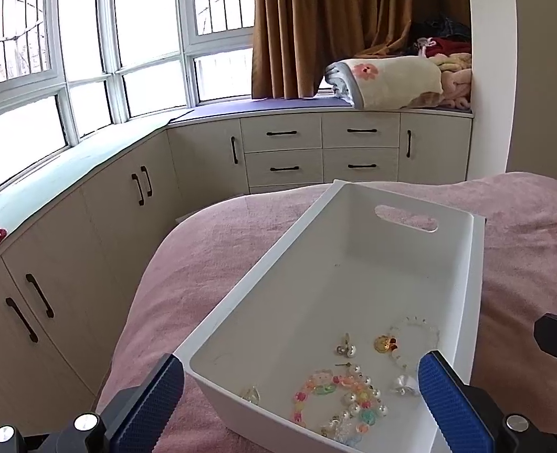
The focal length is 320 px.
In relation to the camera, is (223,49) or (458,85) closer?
(458,85)

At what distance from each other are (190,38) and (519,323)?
6.946 ft

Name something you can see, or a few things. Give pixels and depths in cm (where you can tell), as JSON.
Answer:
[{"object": "clear bead bracelet", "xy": [413, 333]}, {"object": "white plastic bin", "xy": [474, 286], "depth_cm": 22.3}, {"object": "yellow charm", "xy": [384, 343], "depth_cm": 29.8}, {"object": "colourful bead bracelet", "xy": [340, 396]}]

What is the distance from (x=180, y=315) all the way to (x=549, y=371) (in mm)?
427

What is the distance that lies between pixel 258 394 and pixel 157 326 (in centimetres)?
15.9

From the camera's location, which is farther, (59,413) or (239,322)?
(59,413)

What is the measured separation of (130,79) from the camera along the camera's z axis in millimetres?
1894

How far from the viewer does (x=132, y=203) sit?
1108 millimetres

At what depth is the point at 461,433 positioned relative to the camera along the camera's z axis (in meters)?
0.067

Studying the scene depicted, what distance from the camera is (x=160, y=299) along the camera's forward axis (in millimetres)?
392

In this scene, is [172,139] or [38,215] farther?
[172,139]

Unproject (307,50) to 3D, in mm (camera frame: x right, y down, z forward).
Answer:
(142, -957, 1557)

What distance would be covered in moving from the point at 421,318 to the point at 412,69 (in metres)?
1.266

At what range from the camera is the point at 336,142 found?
140.7cm

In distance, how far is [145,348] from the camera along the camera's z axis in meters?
0.327

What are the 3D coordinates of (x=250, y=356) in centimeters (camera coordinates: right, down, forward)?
(-2.5, 10.9, 25.8)

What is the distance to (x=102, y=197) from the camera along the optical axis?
0.917 m

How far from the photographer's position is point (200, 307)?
364mm
